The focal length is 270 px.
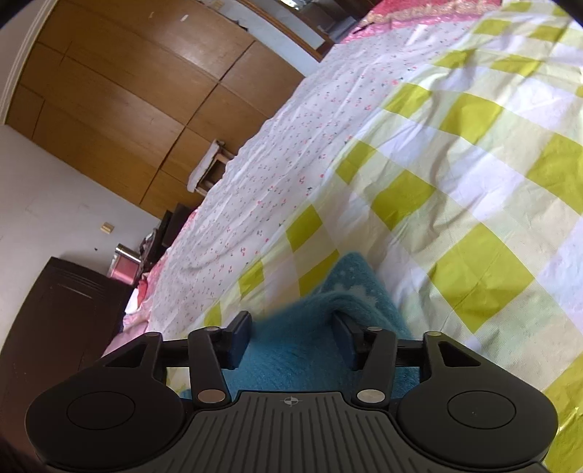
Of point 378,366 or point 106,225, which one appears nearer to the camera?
point 378,366

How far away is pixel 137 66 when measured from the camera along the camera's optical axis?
1329 mm

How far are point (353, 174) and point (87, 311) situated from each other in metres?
1.38

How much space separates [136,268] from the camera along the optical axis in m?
1.39

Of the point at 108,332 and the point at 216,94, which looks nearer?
the point at 108,332

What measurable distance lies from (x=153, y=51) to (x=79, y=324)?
1746mm

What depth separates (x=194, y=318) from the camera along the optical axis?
50.6cm

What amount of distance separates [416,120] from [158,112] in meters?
1.93

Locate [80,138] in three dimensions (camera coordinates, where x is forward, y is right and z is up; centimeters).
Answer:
(151.6, -167.5, 89.8)

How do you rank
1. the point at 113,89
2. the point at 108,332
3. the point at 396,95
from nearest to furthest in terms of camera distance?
the point at 396,95, the point at 108,332, the point at 113,89

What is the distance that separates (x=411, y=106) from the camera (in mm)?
258

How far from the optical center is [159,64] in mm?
1366

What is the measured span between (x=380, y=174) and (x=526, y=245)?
0.17 metres

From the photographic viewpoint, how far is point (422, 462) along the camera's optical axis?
0.04m

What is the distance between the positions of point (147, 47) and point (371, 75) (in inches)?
71.09

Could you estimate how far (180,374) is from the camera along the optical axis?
39.8 centimetres

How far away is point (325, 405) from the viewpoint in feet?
0.18

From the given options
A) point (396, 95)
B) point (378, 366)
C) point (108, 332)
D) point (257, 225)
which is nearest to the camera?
point (378, 366)

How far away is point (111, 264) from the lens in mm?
1369

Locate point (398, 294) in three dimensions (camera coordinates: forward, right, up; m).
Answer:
(0.175, 0.072, -0.029)

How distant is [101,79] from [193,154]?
3.252 ft

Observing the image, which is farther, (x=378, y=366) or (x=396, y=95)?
(x=396, y=95)

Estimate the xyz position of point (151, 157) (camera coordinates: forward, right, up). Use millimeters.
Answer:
(1778, -1074, 714)
